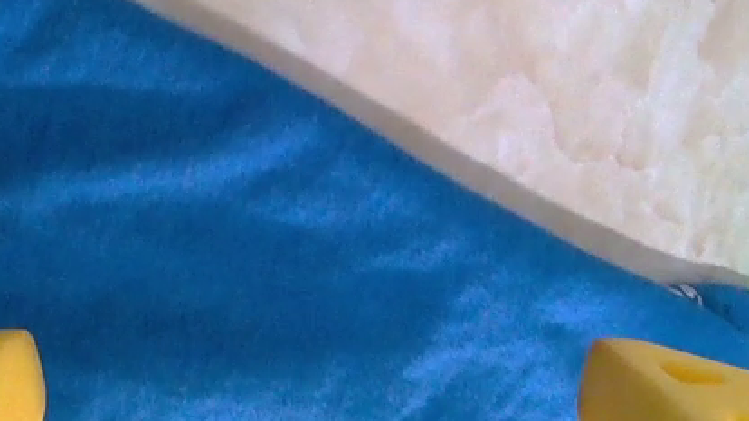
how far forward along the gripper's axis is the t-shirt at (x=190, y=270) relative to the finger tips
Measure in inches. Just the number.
1.4
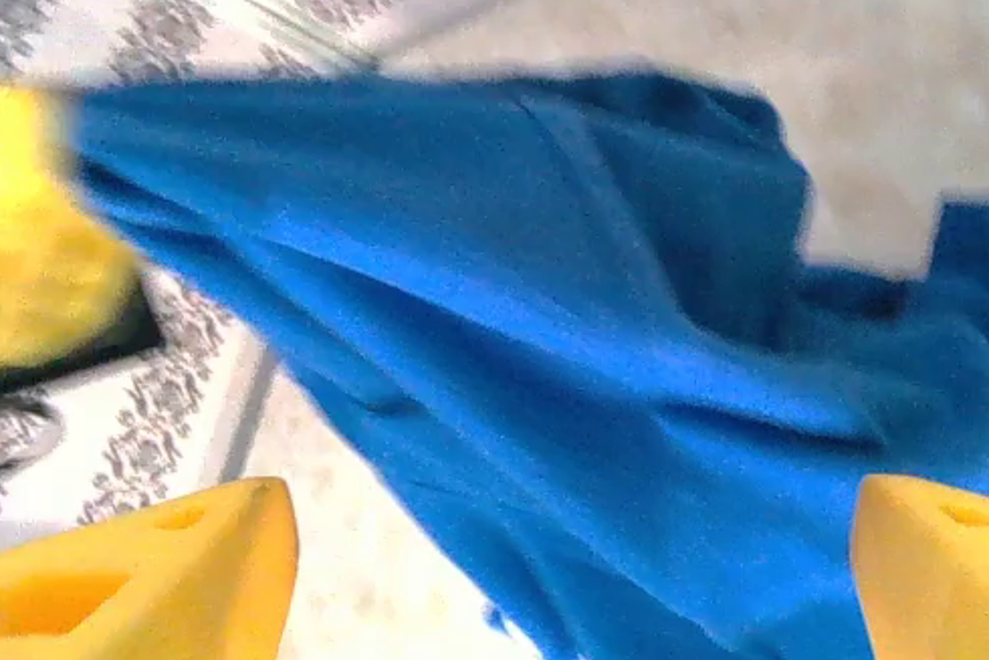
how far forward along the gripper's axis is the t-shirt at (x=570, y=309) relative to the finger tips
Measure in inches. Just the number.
1.6
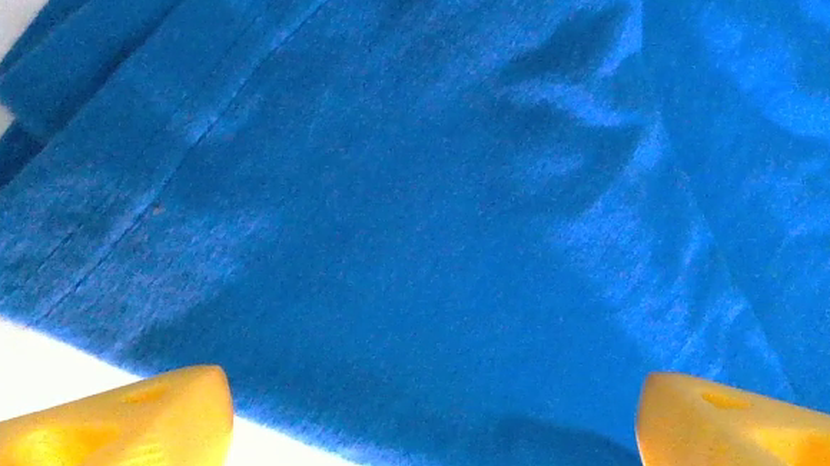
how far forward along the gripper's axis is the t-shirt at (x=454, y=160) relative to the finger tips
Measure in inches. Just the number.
2.2
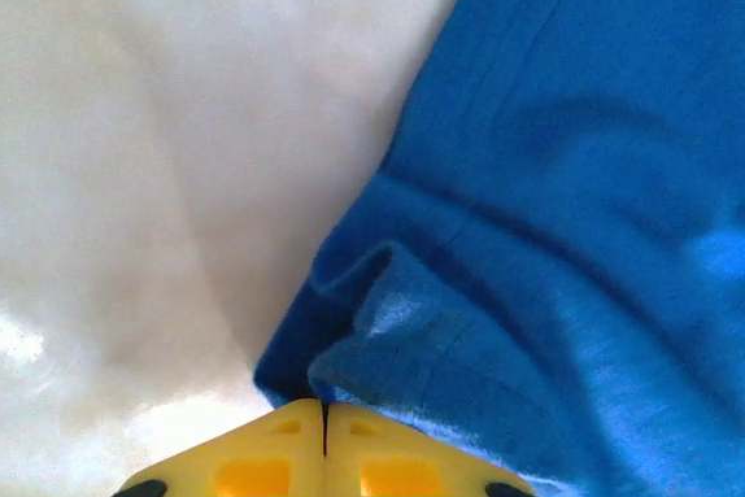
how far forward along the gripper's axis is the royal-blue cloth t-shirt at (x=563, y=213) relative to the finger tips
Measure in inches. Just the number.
1.4
